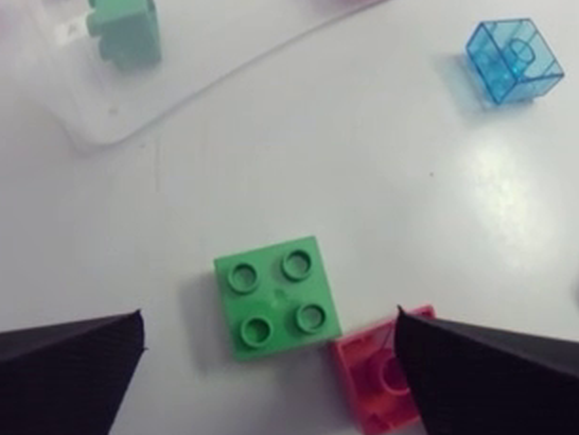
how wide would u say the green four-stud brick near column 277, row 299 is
3.1 cm
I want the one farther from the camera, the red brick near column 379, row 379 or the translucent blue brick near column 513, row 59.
the translucent blue brick
